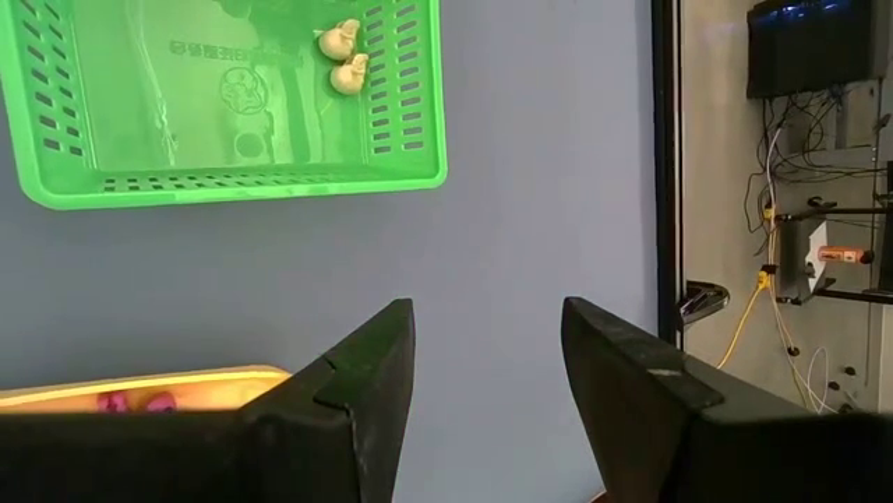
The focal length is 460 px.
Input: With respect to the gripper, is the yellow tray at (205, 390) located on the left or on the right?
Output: left
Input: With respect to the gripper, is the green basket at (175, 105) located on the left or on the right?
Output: left
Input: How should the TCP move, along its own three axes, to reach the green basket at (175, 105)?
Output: 12.8cm to the left, 4.6cm up and 11.0cm forward
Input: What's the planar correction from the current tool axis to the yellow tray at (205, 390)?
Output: 11.8cm to the left and 7.5cm down
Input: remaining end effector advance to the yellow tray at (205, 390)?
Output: 7.3cm
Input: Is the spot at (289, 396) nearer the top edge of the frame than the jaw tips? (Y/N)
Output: N
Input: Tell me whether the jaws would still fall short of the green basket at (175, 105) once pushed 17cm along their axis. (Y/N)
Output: N
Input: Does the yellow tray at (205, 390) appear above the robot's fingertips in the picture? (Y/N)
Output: N
